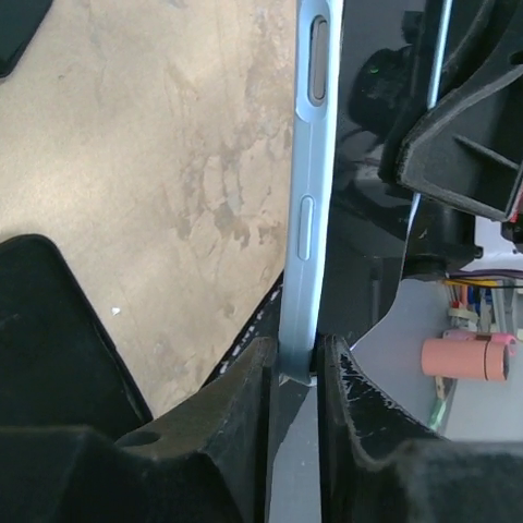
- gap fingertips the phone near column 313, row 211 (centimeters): 4.6
